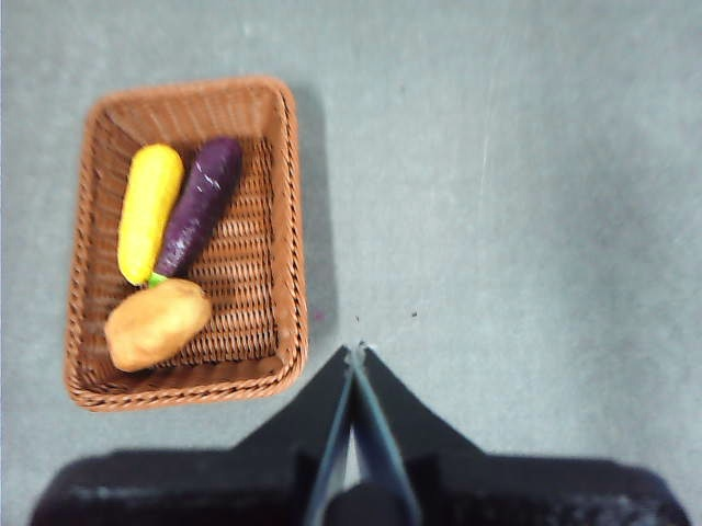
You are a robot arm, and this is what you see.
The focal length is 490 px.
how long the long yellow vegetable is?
approx. 0.127 meters
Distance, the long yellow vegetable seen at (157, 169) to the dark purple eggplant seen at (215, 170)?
approx. 0.053 meters
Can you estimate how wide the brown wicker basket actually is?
approx. 0.188 meters
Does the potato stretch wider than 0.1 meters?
no
